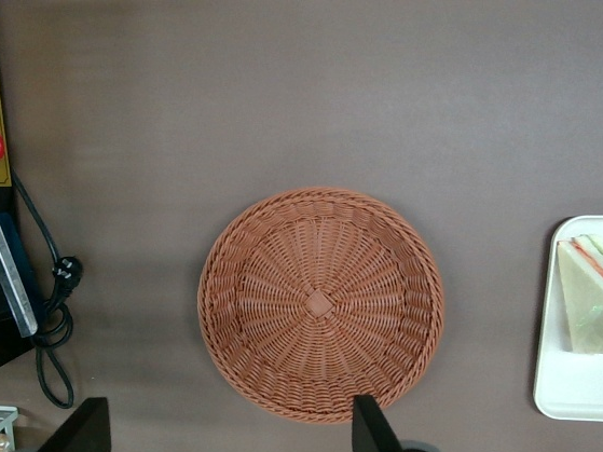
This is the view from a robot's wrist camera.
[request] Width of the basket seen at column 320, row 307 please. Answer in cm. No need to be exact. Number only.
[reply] 29
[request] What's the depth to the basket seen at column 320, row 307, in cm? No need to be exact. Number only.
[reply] 54
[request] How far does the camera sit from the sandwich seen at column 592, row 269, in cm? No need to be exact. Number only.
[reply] 50
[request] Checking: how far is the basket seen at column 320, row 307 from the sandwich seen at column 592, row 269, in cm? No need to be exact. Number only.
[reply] 33
